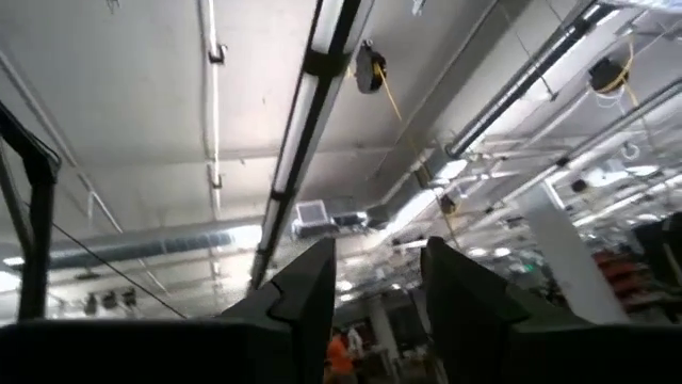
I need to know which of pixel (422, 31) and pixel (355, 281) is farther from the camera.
pixel (355, 281)
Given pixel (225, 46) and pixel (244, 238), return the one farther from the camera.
pixel (244, 238)
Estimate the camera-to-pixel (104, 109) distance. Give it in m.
1.36
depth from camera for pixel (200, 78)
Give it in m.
1.34
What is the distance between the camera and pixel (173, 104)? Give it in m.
1.42
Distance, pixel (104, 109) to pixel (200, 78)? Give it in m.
0.41
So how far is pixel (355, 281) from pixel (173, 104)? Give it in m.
3.00
